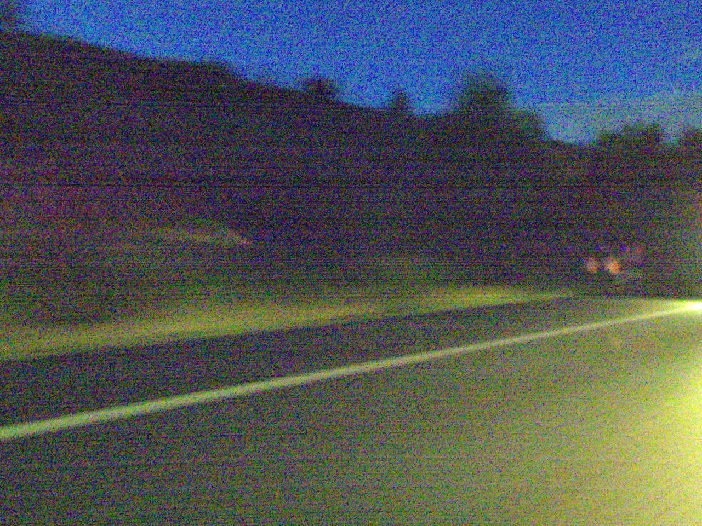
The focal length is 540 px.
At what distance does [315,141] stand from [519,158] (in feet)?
44.8

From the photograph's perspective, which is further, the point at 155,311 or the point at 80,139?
the point at 80,139

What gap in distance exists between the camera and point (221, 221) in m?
15.8

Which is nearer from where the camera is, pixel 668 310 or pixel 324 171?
pixel 668 310

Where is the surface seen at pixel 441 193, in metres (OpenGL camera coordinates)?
(3.91, 2.86, -22.83)

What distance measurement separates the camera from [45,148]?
16098 millimetres

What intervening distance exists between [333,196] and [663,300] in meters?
11.2

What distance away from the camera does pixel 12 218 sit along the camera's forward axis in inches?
518

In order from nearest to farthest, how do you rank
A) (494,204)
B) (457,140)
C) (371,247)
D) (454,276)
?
(454,276) < (371,247) < (494,204) < (457,140)

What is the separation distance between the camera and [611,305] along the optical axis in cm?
1111

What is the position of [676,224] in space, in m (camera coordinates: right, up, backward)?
(18.62, 2.09, -29.21)

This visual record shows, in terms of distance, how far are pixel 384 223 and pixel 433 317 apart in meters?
9.40

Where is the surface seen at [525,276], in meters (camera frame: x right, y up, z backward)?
(5.67, -0.42, -17.19)

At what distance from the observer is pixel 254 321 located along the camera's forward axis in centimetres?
992

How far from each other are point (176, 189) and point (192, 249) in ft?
11.2

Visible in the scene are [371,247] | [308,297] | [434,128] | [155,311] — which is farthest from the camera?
[434,128]

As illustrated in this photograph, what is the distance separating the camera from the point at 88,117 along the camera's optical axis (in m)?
18.8

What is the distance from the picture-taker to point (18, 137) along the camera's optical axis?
1647 cm

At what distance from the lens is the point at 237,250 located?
14.5 metres

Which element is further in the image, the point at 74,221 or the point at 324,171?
the point at 324,171

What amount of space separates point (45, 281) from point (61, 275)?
1.37ft

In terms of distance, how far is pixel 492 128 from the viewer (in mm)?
27097

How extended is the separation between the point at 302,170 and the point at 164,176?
5.25m
